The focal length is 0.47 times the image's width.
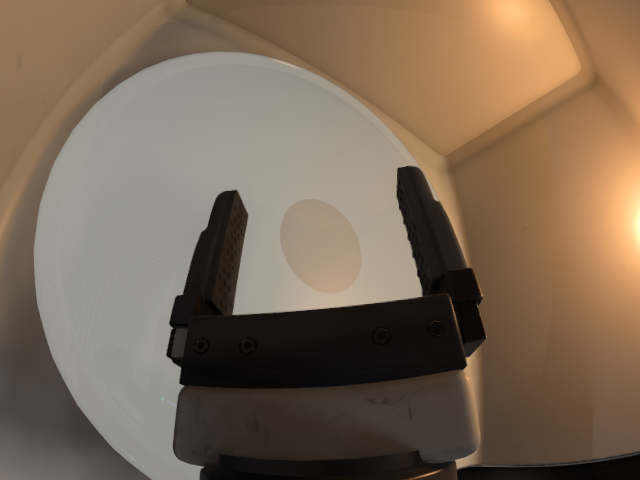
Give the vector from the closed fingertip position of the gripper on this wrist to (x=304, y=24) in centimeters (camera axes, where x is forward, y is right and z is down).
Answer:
(6.8, -1.2, -15.1)

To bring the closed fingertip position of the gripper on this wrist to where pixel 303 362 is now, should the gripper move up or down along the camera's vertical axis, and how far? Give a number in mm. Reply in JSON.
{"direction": "down", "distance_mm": 49}

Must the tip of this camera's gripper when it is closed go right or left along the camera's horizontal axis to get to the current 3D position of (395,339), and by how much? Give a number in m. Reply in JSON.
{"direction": "right", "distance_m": 0.018}

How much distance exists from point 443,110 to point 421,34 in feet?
0.29

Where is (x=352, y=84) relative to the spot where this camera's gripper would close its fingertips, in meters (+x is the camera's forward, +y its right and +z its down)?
(0.120, 0.031, -0.122)

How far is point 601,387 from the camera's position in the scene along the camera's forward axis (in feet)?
0.42

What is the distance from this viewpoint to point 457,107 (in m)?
0.26

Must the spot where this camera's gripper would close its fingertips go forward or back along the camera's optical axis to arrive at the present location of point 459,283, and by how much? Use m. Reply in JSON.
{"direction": "back", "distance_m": 0.050}

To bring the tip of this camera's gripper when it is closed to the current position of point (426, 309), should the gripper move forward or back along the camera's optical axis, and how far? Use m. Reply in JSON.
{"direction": "back", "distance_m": 0.062}

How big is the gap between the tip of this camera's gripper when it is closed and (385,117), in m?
0.19

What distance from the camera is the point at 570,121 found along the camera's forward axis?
200 mm

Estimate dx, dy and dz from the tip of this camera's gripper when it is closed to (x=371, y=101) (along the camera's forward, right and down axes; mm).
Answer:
(136, 50, -112)

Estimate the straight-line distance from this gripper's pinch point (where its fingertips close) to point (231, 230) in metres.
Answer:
0.04

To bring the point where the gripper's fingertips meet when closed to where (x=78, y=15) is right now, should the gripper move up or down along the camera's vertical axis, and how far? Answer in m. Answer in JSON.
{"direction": "up", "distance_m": 0.074}

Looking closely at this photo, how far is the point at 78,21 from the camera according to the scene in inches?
2.90

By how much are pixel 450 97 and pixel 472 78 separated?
0.100 ft

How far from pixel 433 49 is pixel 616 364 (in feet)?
0.94

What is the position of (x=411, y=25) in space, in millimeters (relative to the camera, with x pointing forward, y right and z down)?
(189, 73, -172)

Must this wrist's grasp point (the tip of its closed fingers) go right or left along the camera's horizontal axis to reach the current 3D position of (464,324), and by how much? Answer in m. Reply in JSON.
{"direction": "right", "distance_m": 0.040}

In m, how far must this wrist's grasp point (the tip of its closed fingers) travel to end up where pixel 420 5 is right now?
0.18
